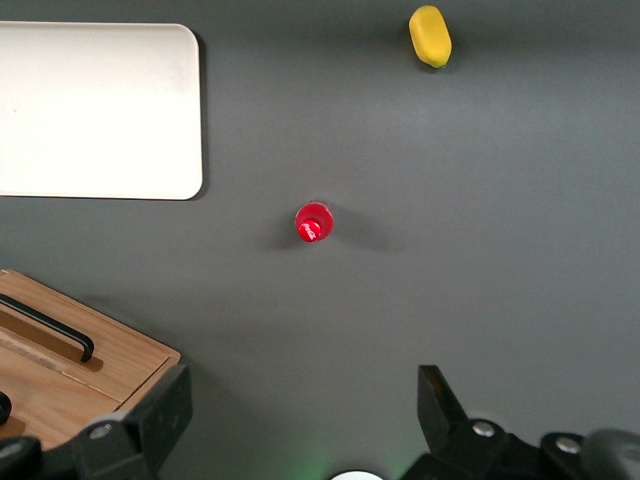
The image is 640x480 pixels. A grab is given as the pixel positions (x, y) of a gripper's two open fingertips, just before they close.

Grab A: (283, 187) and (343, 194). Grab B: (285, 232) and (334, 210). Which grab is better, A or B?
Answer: B

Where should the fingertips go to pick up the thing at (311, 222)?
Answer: [[280, 229], [343, 222]]

